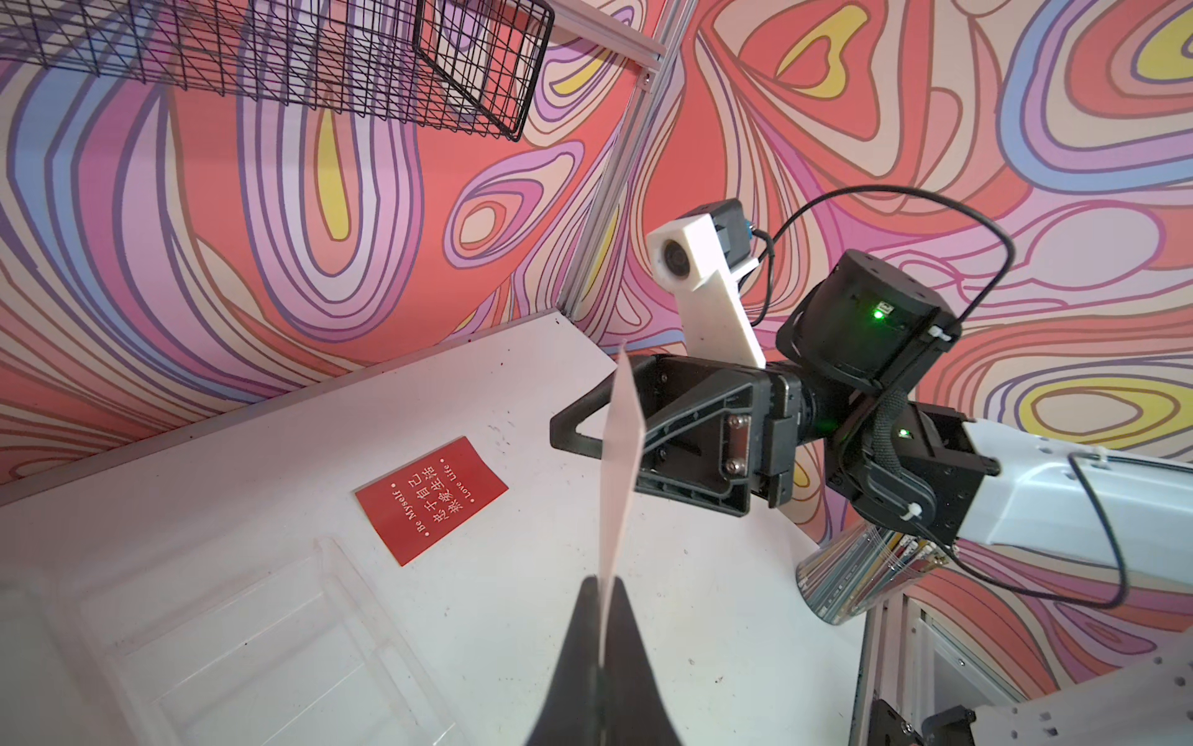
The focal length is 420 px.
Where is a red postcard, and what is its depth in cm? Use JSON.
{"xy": [420, 501], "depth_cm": 47.9}
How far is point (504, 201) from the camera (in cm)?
62.9
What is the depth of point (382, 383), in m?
0.576
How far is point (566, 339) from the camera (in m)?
0.808
